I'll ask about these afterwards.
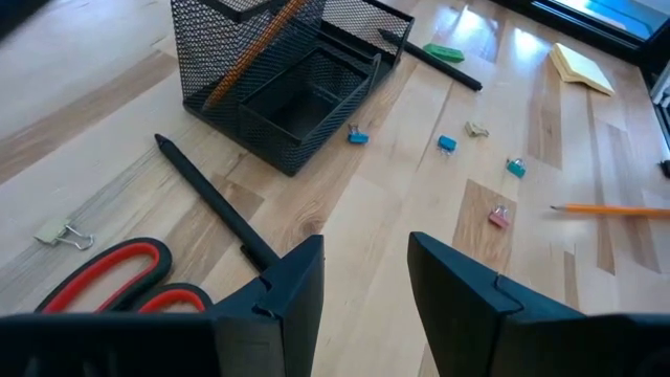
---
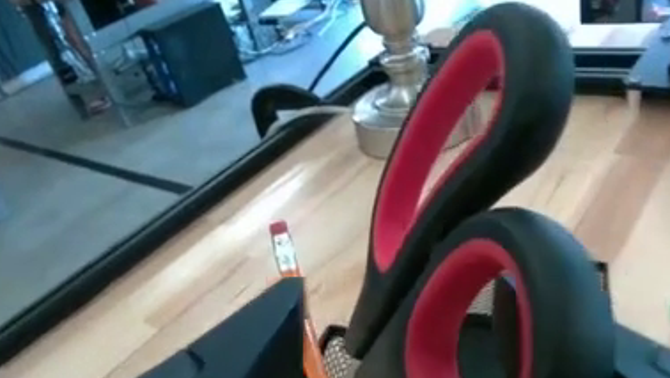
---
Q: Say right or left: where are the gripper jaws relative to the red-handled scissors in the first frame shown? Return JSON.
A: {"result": "right"}
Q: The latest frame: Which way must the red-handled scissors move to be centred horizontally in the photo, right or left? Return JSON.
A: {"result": "left"}
